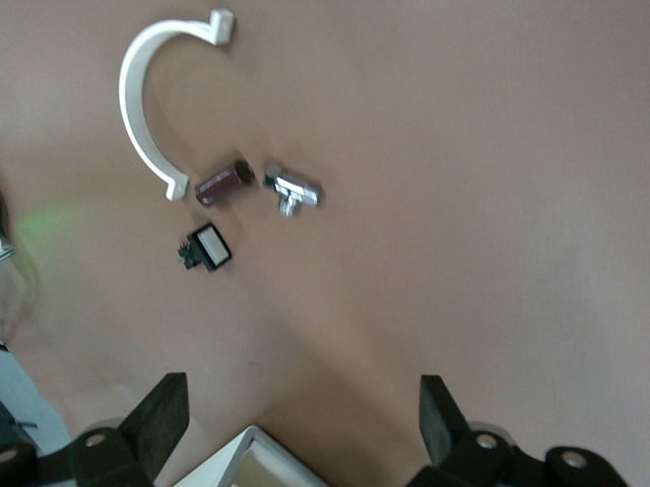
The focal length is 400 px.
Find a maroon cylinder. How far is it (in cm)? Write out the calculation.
Pixel: (224, 183)
Edge pixels: (199, 202), (250, 168)
Span in the image = sqrt((250 - 199)**2 + (202 - 168)**2) = 61 px
True span ~ 6.7 cm
Depth = focal length * true span / span in the image = 400 * 6.7 / 61 = 43.9 cm
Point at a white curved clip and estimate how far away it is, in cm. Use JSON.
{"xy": [131, 92], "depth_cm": 40.8}
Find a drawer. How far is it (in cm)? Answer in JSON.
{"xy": [245, 462], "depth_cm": 56.4}
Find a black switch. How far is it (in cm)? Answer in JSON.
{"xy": [205, 247], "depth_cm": 44.1}
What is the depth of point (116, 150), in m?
0.46
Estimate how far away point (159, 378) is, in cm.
60.8
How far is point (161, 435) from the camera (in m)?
0.13
